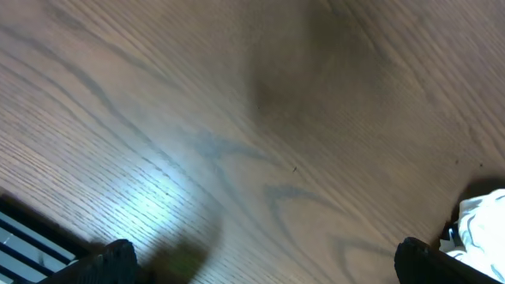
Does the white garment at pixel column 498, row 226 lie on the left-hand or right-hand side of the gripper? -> right
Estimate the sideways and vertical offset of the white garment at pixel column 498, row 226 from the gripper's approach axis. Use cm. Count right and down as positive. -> 29.3, 16.1
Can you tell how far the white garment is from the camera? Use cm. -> 34.8
